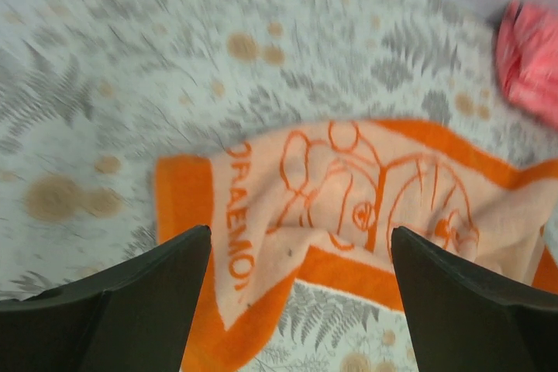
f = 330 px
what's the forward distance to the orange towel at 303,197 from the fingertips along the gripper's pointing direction roughly 160 mm
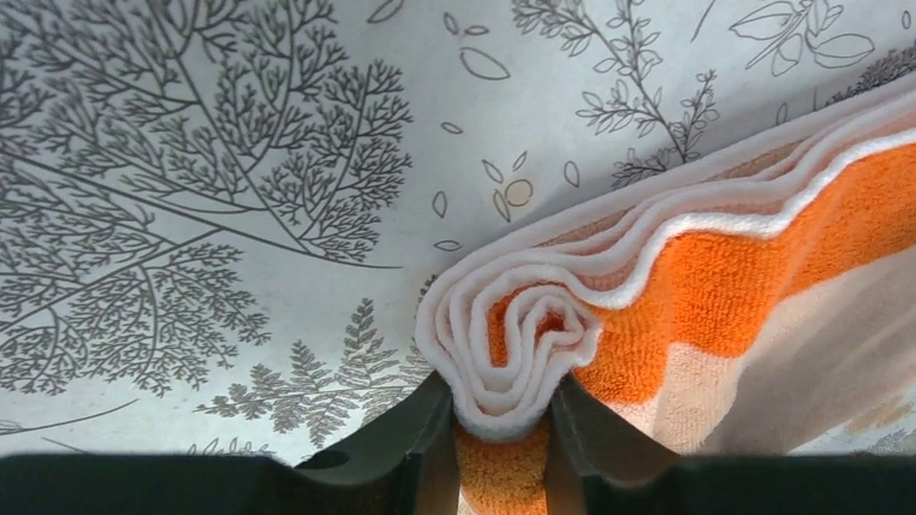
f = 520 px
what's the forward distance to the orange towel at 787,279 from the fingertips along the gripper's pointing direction roughly 17 mm
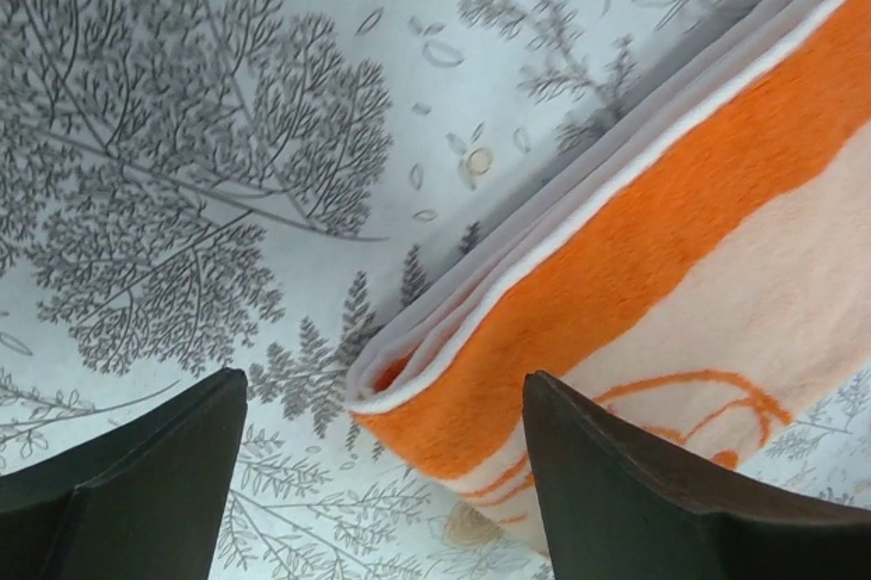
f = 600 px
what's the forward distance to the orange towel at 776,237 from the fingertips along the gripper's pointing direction roughly 68 mm
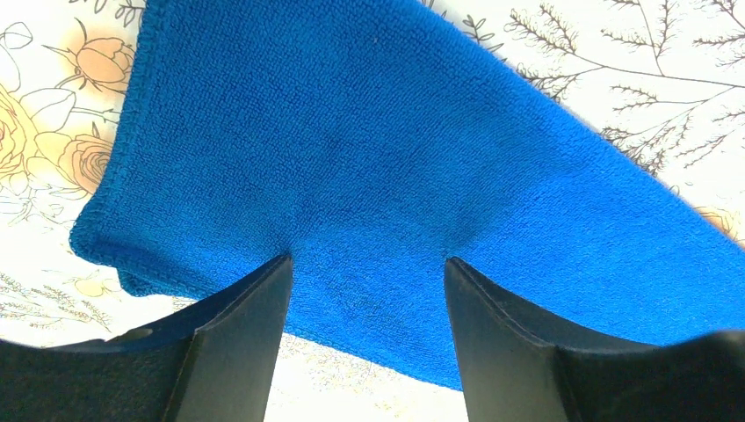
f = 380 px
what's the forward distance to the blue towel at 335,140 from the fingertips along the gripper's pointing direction roughly 21 mm
